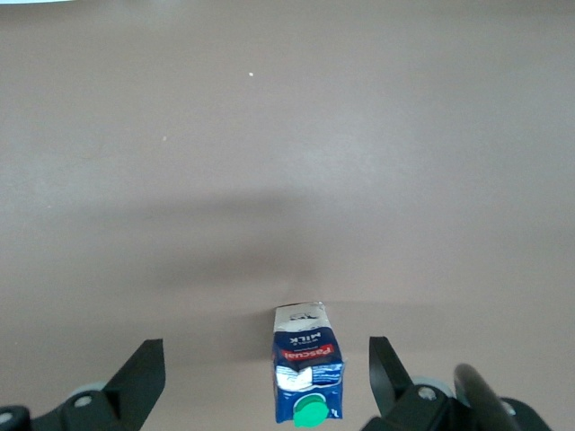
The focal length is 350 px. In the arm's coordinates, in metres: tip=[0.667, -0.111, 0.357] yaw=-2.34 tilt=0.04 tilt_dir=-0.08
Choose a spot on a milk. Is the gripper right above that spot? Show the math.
Milk: pixel (307, 377)
Going straight down, the gripper lands at: (286, 235)
Gap right in the image ≈ 0.024 m
Gap up in the image ≈ -0.110 m
Image right, in the arm's axes = (cos(yaw), sin(yaw)) = (cos(-2.34), sin(-2.34)) = (-0.696, -0.718)
Image up, in the arm's axes = (-sin(yaw), cos(yaw)) = (0.718, -0.696)
Move = gap right × image right + gap up × image up = 0.024 × (-0.696, -0.718) + (-0.110) × (0.718, -0.696) = (-0.096, 0.059) m
New position = tip + move = (0.667, -0.111) + (-0.096, 0.059) = (0.571, -0.052) m
Distance to move = √((-0.096)² + 0.059²) = 0.113 m
Lined up (within 0.02 m)? 0.113 ≥ 0.02, so no
